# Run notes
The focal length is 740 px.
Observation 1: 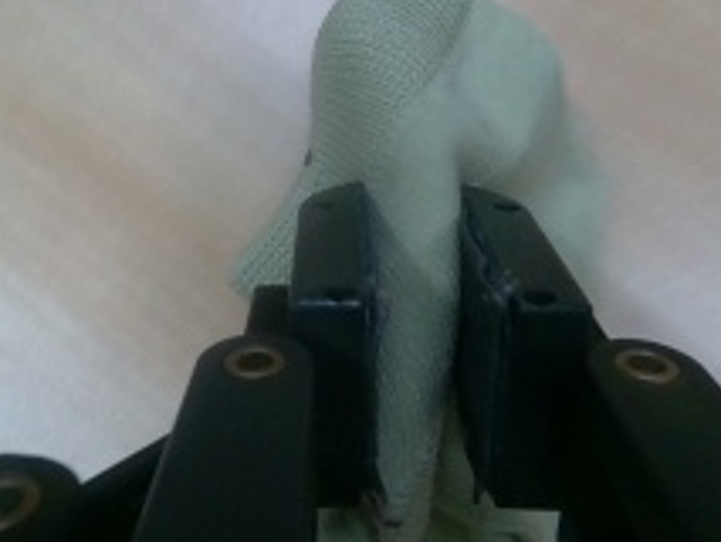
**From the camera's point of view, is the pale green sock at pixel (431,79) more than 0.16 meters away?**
no

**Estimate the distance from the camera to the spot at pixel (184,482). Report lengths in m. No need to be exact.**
0.06 meters

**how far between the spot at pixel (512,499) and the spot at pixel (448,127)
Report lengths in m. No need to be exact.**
0.05 meters

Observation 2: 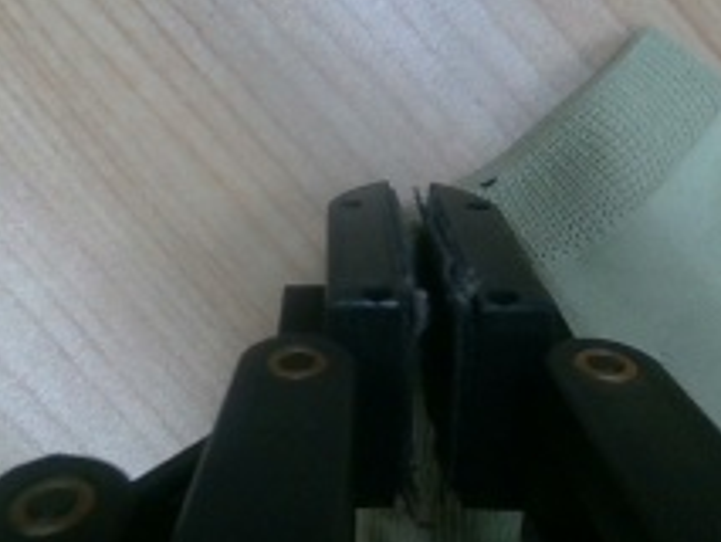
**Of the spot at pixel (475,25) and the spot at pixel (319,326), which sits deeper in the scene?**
the spot at pixel (475,25)

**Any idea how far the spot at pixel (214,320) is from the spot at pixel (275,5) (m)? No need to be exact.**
0.05 meters

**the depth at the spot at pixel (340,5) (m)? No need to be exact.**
0.12 meters

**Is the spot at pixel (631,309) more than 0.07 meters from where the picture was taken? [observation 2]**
yes

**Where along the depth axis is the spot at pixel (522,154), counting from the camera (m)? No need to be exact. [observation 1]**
0.12 meters

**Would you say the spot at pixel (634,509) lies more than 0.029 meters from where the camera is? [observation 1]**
yes

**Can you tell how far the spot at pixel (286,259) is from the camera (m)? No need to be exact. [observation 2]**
0.11 meters

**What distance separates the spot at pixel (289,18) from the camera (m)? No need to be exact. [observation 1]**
0.16 meters

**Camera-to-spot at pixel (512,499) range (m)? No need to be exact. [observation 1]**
0.08 meters

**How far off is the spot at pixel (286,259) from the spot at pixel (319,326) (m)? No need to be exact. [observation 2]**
0.03 meters

